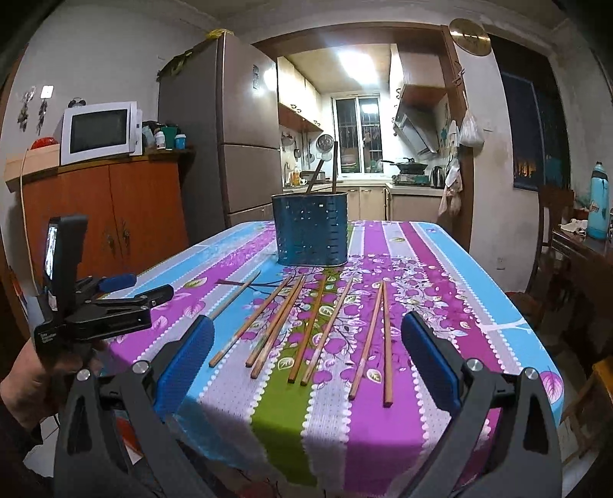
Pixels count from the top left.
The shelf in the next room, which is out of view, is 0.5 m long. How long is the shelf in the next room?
The shelf in the next room is 0.5 m long.
Looking at this photo, would you say the fridge at pixel (x=237, y=134) is nearer to the camera than the table at pixel (x=476, y=270)?
no
Q: distance between point (x=429, y=372) and the table at pixel (x=476, y=270)? [cm] Number only.
41
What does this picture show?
A hand-held gripper faces a table with a colourful cloth, where several chopsticks lie in front of a dark blue basket, with a kitchen in the background.
Which object, point (x=359, y=195) or the blue perforated utensil holder at pixel (x=310, y=230), has more distance to the camera?
point (x=359, y=195)
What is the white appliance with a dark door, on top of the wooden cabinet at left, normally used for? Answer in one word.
Heating
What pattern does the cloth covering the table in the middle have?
Coloured stripes with flowers
